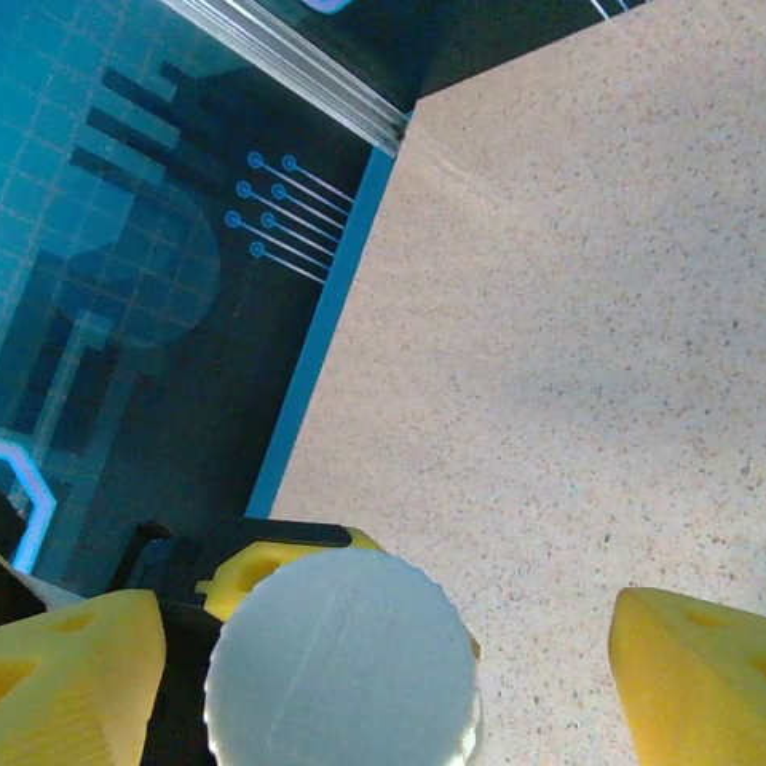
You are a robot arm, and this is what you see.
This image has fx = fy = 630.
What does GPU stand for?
Graphics processing unit

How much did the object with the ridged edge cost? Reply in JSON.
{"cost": null, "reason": "The photo doesn't show the price."}

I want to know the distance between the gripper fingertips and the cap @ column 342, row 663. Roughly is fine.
About 1 cm straight-line.

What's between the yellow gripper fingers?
A pale grey, ridged cap or lid is between the fingers, though it isn't clear whether they are gripping it.

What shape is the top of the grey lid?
It is round, with a ridged edge.

